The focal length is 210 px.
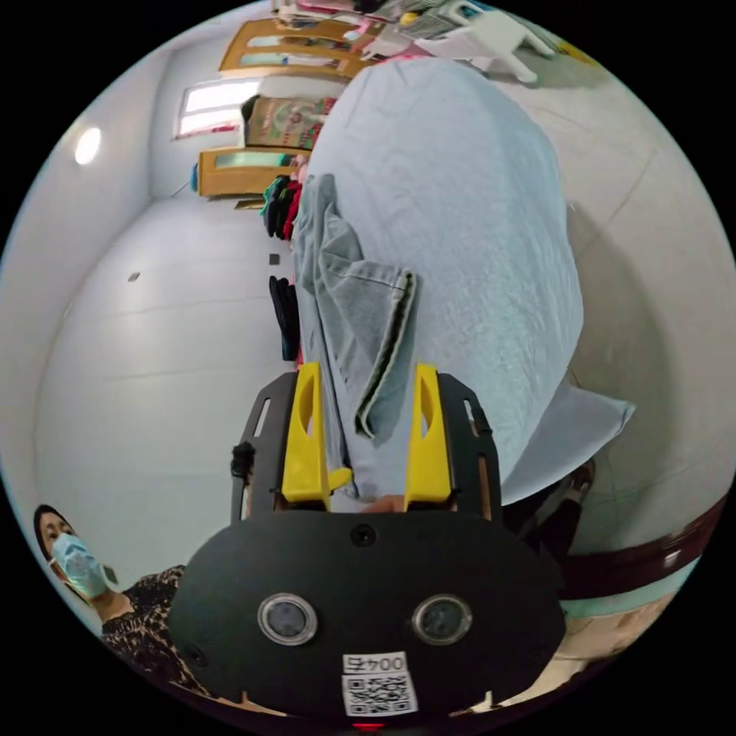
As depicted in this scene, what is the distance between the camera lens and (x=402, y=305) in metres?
0.243

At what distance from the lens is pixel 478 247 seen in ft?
0.513

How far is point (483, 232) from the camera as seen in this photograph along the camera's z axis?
14.9 cm

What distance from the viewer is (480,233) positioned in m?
0.151
